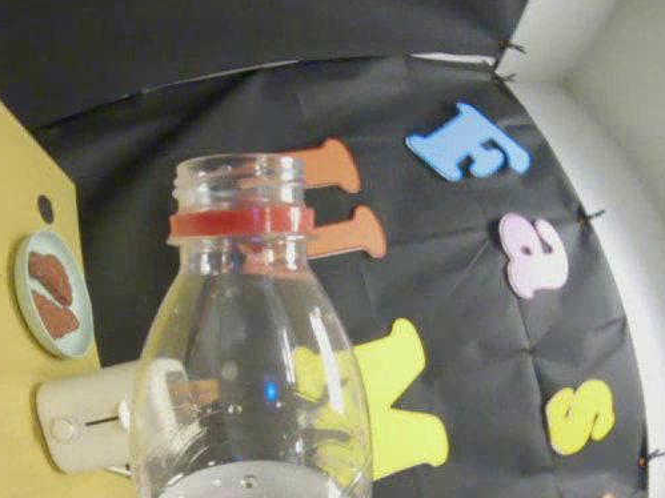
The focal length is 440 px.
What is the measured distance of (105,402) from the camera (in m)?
0.400

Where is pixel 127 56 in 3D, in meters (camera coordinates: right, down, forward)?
(-0.442, -0.560, 0.869)

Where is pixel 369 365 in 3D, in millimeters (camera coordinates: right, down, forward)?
(80, 266, 856)

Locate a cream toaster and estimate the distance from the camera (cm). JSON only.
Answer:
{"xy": [85, 421], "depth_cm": 38.7}

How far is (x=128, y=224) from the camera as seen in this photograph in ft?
2.760

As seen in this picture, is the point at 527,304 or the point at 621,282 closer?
the point at 527,304

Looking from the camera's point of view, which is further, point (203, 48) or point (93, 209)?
point (203, 48)

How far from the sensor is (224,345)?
0.278 feet

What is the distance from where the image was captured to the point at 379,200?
105.5cm

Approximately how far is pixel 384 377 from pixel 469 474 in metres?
0.335

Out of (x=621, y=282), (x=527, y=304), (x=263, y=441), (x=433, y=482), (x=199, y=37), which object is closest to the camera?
(x=263, y=441)

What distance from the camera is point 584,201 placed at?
57.30 inches

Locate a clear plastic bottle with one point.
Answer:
(252, 434)

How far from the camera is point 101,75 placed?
869 millimetres

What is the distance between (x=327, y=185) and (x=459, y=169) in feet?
1.380

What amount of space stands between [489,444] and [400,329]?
377mm

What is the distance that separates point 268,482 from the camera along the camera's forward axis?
0.077 m

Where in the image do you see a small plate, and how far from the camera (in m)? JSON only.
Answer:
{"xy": [53, 292], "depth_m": 0.555}

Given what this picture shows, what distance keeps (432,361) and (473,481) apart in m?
0.332

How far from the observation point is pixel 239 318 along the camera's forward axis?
0.088 metres
